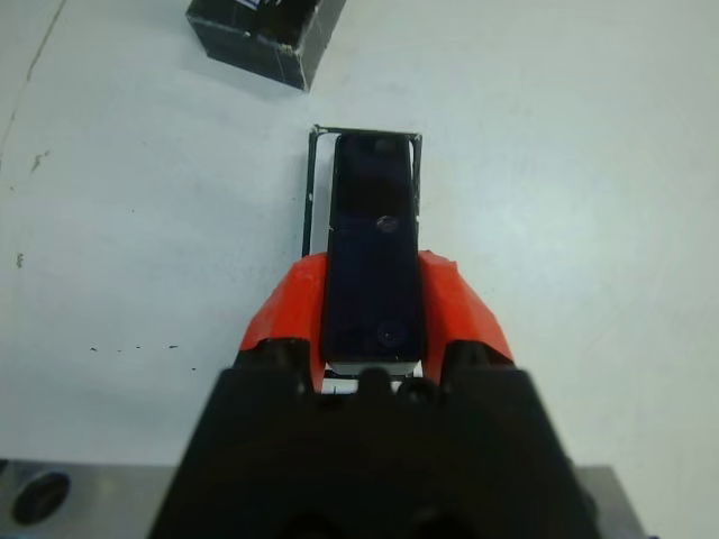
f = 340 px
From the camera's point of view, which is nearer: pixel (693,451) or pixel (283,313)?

pixel (283,313)

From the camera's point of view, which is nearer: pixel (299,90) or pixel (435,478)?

pixel (435,478)

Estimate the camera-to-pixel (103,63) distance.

~162 millimeters

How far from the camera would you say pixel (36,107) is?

~160 millimeters

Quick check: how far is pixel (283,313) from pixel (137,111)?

~151 millimeters

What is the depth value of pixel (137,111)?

~161 millimeters

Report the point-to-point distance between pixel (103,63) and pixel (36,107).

~40 millimeters

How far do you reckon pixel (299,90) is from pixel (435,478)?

~178 millimeters

